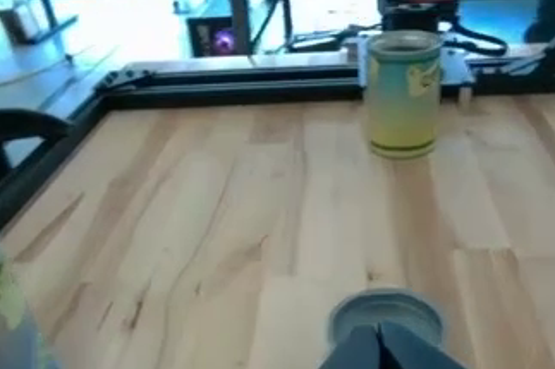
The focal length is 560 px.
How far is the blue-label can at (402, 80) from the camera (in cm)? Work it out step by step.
Real span ≈ 11.1 cm
Edges: (402, 31), (402, 157)
Apparent span = 157 − 31 = 126 px
Distance = focal length × real span / apparent span = 560 × 11.1 / 126 = 49.3 cm
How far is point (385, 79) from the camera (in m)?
0.49
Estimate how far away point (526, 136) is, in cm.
54.3
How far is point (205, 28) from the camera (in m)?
2.41
